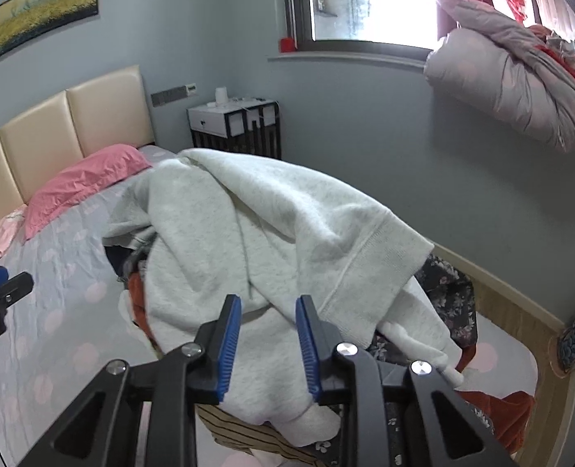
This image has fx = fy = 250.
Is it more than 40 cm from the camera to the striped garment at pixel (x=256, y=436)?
no

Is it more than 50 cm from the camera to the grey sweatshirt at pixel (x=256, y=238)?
no

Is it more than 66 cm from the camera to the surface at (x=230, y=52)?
yes

